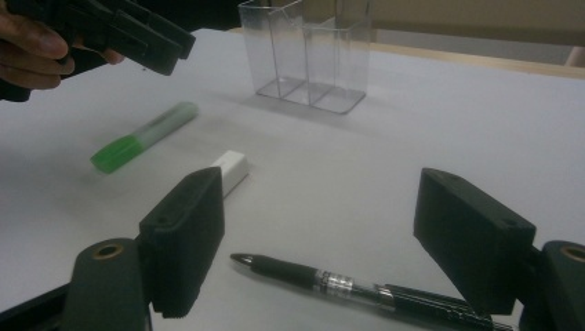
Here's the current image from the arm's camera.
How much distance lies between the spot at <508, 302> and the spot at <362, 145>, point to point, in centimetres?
21
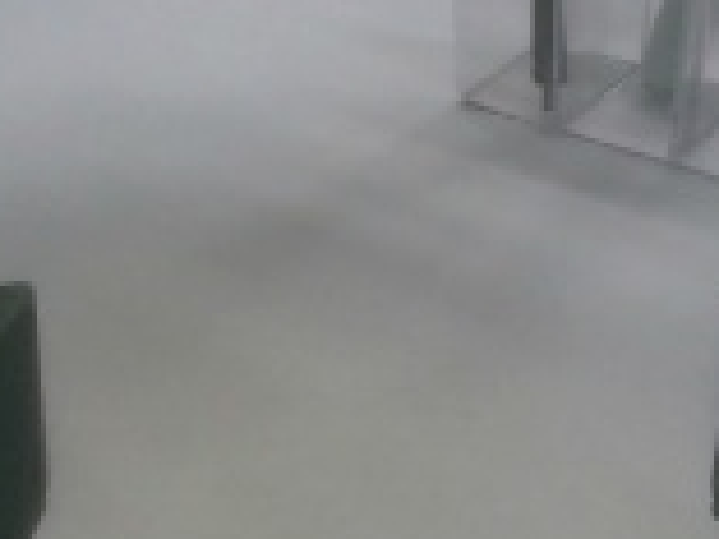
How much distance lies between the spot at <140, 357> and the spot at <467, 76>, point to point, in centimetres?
16
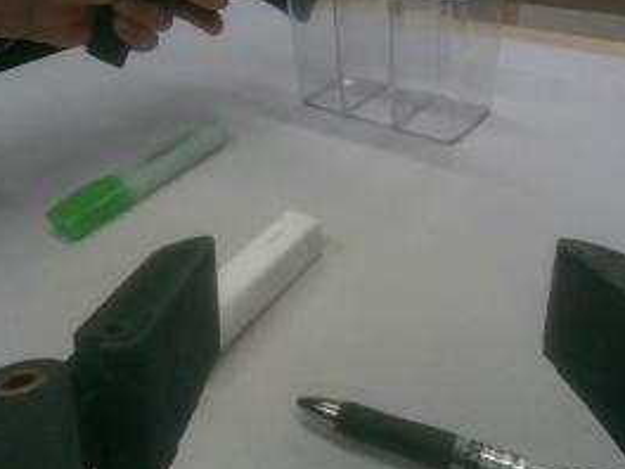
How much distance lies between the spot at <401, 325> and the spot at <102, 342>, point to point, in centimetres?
16
